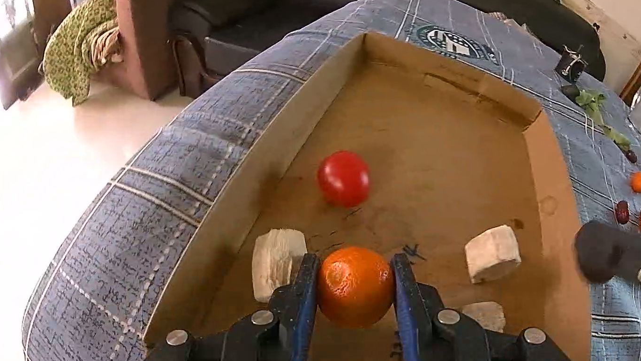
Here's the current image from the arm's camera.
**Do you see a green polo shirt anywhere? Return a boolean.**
false

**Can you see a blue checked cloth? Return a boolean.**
true

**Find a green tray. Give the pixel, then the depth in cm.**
no green tray visible

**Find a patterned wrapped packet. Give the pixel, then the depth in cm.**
not in view

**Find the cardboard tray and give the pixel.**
(552,171)

